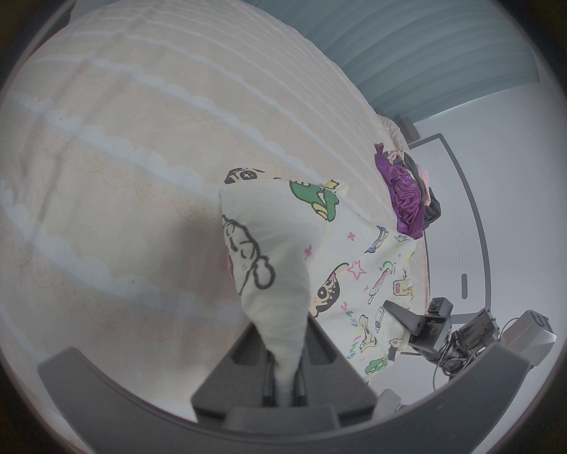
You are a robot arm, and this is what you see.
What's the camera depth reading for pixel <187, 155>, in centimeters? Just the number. 9.2
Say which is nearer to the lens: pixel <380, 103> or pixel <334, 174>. pixel <334, 174>
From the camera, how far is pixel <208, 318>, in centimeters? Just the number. 8.1
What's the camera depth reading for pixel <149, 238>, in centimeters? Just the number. 7.1
